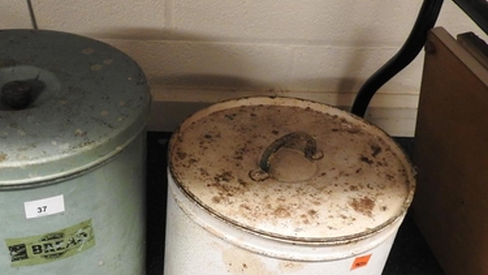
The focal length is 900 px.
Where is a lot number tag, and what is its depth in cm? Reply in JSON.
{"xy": [44, 207], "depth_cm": 96.7}
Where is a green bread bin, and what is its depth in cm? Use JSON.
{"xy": [24, 189], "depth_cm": 94.6}
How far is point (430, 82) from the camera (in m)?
1.273
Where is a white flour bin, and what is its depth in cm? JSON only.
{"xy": [279, 235], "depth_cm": 97.5}
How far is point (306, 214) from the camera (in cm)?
99.8
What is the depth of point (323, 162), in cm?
107.0
